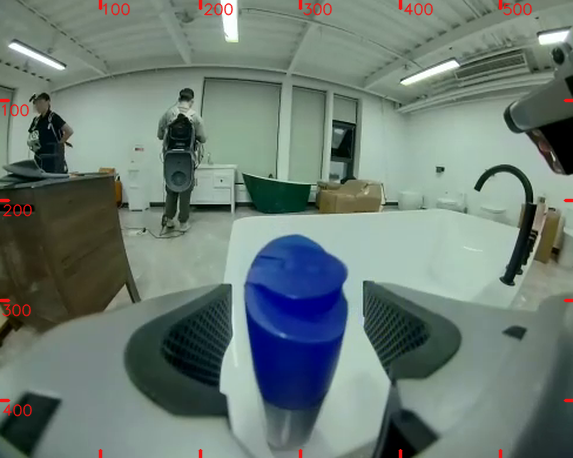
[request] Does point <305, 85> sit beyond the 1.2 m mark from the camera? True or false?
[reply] True
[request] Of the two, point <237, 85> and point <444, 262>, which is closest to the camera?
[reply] Point <444, 262>
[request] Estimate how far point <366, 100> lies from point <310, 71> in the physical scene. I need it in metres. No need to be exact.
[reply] Roughly 1.5 m
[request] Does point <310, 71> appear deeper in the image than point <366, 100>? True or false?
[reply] False
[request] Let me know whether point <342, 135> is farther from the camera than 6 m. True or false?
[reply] False
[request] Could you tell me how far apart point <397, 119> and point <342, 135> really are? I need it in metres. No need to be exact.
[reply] Roughly 1.6 m
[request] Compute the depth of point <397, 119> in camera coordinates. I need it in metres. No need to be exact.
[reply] Roughly 3.4 m
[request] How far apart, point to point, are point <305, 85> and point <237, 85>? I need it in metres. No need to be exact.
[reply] Roughly 1.4 m
